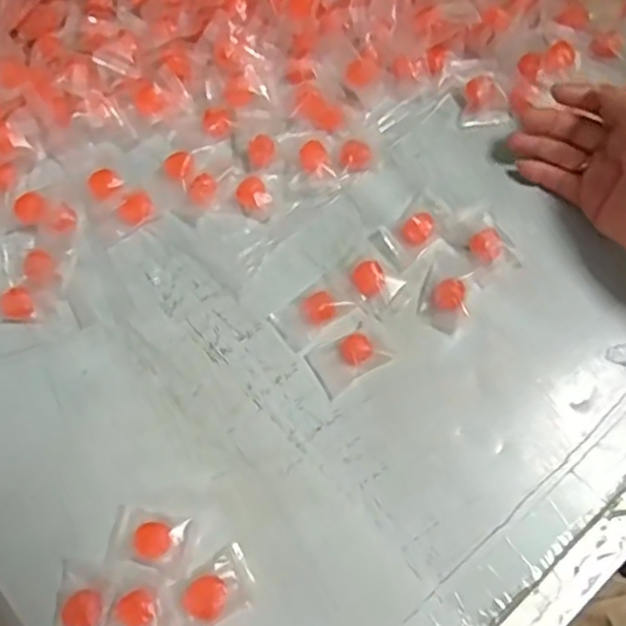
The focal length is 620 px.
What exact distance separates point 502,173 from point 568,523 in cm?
23.4

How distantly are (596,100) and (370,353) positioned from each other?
0.22 meters

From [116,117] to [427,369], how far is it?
28.4cm

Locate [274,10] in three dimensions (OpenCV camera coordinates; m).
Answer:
(-0.028, -0.221, 0.457)

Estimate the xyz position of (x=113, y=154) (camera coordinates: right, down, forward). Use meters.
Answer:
(-0.148, -0.118, 0.462)

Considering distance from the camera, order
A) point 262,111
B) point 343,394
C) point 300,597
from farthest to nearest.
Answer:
point 262,111, point 343,394, point 300,597

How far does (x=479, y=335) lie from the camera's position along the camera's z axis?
0.40 meters

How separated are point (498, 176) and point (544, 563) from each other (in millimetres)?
253

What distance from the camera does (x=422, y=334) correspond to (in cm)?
40.4

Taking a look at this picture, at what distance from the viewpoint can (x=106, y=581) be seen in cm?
35.9

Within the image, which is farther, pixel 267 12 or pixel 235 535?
pixel 267 12

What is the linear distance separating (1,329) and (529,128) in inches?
15.08

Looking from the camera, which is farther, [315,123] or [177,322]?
[315,123]

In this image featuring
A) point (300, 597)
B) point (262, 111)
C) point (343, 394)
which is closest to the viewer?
point (300, 597)

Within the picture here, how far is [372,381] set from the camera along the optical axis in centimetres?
39.7

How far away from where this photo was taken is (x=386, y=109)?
46.3cm

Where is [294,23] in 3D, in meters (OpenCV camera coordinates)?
(-0.014, -0.212, 0.456)

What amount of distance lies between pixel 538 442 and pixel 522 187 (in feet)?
0.57

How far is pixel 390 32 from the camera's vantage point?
455 millimetres

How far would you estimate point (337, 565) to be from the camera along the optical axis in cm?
36.1

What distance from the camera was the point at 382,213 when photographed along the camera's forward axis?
436 mm

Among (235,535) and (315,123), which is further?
(315,123)

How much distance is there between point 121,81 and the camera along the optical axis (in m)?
0.46
